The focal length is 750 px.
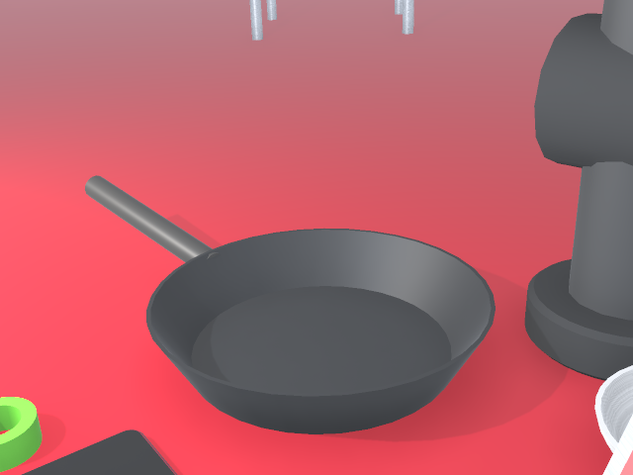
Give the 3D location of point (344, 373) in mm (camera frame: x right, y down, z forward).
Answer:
(19, 92, 507)

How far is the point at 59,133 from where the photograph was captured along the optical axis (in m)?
1.134

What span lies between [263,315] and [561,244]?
0.961 ft

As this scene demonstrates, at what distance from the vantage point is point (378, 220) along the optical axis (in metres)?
0.766

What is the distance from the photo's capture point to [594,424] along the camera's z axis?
0.459 metres

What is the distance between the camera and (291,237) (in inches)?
24.79

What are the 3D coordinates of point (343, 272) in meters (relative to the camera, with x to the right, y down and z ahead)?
(0.023, 0.029, 0.626)

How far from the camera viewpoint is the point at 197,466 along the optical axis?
431 millimetres

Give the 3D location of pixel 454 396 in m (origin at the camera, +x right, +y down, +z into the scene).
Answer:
(0.089, 0.103, 0.488)

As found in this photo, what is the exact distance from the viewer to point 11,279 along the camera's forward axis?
0.666 meters

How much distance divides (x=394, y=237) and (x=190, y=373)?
233 mm

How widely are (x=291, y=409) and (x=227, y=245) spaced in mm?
209

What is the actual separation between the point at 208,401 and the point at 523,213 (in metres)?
0.420

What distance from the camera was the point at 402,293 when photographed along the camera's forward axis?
0.602 meters

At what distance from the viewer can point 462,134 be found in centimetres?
104.0

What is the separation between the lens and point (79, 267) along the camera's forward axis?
0.685 m

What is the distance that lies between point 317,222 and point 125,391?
1.047 ft
